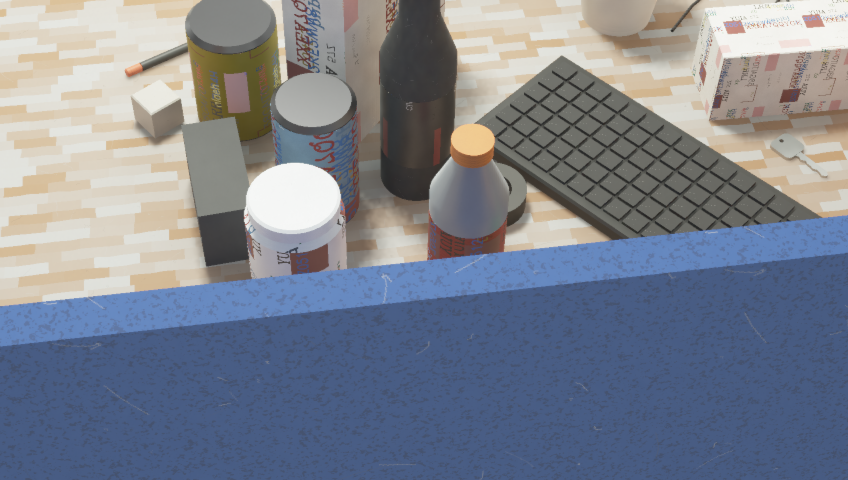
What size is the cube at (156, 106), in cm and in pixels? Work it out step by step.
Real size ≈ 4.1 cm
Edge pixels: (145, 87), (169, 129)
Size in pixels = √((169 − 145)² + (129 − 87)²) = 48 px
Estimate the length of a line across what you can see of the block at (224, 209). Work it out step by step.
Real size ≈ 11.6 cm
Edge pixels: (208, 121), (234, 261)
Size in pixels = √((234 − 208)² + (261 − 121)²) = 142 px
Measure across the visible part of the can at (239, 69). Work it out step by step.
Real size ≈ 7.1 cm
Edge pixels: (192, 73), (279, 66)
Size in pixels = √((279 − 192)² + (73 − 66)²) = 87 px
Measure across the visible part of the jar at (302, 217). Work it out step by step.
Real size ≈ 7.1 cm
Edge pixels: (245, 223), (344, 213)
Size in pixels = √((344 − 245)² + (223 − 213)²) = 100 px
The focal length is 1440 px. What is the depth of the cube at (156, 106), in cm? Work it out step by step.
Depth = focal length × real size / size in pixels = 1440 × 4.1 / 48 = 123.0 cm
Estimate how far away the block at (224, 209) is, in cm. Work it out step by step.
Depth = focal length × real size / size in pixels = 1440 × 11.6 / 142 = 117.6 cm
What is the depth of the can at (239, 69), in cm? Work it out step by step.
Depth = focal length × real size / size in pixels = 1440 × 7.1 / 87 = 117.5 cm
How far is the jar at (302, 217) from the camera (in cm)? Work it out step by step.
Depth = focal length × real size / size in pixels = 1440 × 7.1 / 100 = 102.2 cm
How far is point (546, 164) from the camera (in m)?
1.199
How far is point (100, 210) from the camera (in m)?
1.181
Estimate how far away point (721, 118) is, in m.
1.258
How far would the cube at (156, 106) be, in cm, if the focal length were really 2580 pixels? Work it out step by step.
Depth = focal length × real size / size in pixels = 2580 × 4.1 / 48 = 220.4 cm
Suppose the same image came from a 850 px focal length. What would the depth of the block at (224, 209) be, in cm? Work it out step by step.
Depth = focal length × real size / size in pixels = 850 × 11.6 / 142 = 69.4 cm
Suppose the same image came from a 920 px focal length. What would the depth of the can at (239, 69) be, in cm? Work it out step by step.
Depth = focal length × real size / size in pixels = 920 × 7.1 / 87 = 75.1 cm
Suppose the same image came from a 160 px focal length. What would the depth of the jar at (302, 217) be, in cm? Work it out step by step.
Depth = focal length × real size / size in pixels = 160 × 7.1 / 100 = 11.4 cm
